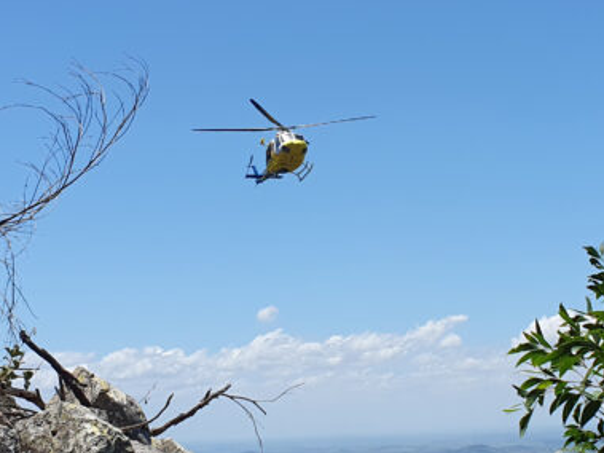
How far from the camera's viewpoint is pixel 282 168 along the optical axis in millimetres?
16329

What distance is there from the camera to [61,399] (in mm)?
11788

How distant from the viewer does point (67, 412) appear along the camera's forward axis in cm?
1013

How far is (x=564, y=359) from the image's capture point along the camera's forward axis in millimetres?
5720

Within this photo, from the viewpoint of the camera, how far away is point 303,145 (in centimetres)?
1619

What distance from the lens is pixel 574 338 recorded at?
5.71m

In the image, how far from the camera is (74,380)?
12.4 meters
